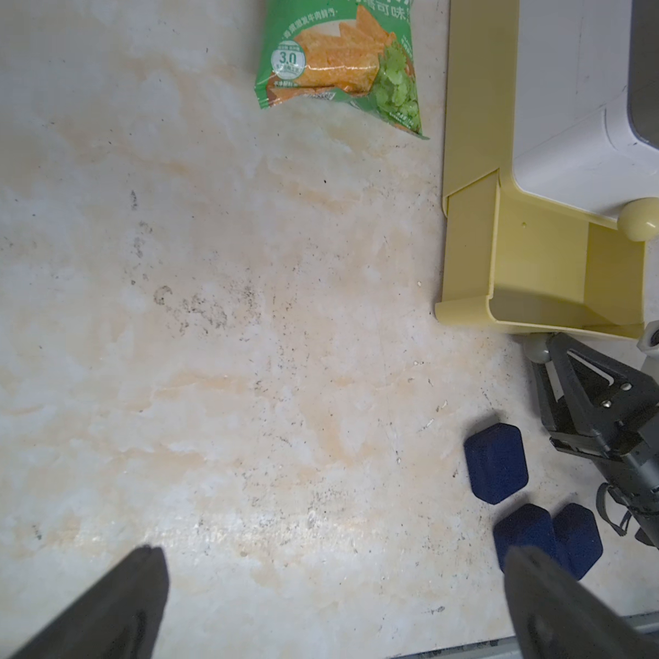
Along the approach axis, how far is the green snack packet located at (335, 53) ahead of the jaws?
21.8 centimetres
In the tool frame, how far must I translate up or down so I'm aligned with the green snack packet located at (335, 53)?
up by 13.8 centimetres
